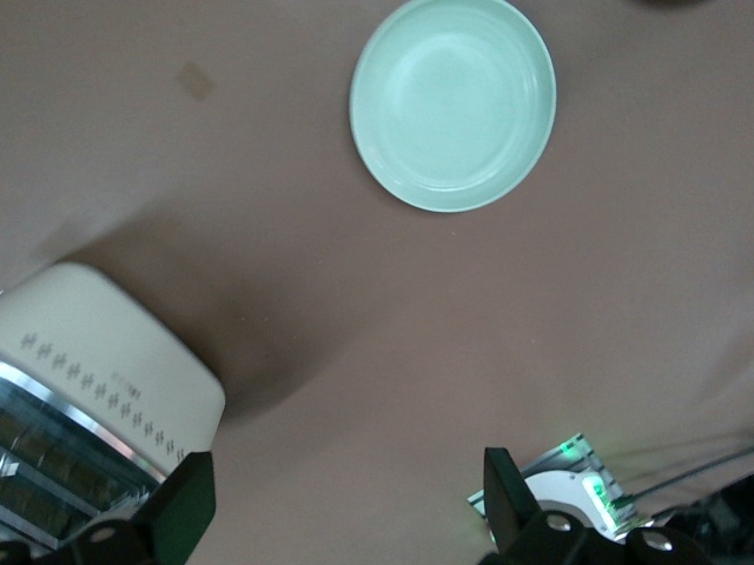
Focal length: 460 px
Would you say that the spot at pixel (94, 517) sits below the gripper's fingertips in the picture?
yes
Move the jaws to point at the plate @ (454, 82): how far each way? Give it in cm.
right: 8.1 / up: 23.6
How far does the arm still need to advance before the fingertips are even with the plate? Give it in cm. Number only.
30.1
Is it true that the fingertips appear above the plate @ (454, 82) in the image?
no
